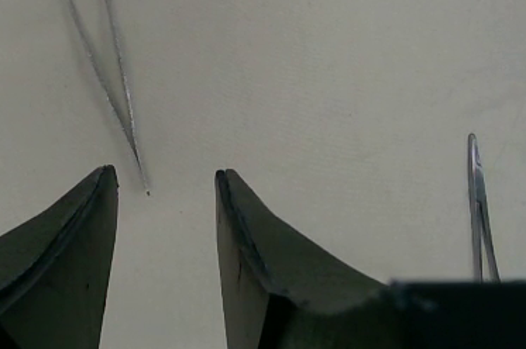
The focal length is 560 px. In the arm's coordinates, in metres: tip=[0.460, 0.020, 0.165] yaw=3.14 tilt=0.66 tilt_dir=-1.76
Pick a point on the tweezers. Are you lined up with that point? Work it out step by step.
Tweezers: at (481, 237)
Spot straight below the gripper: (140, 84)
Error right in the picture ≈ 0.212 m
Error up in the picture ≈ -0.103 m
Picture right, in the arm's axes = (cos(yaw), sin(yaw)) = (cos(3.14), sin(3.14)) = (-1.000, 0.002)
Picture up, in the arm's axes = (-sin(yaw), cos(yaw)) = (-0.002, -1.000)
Move = error right * picture right + error up * picture up = 0.212 * (-1.000, 0.002) + (-0.103) * (-0.002, -1.000) = (-0.212, 0.103) m
New position = tip + move = (0.460, 0.020) + (-0.212, 0.103) = (0.248, 0.123) m
Length of the move = sqrt((-0.212)^2 + 0.103^2) = 0.236 m
Lined up (within 0.02 m)? 0.236 >= 0.02, so no
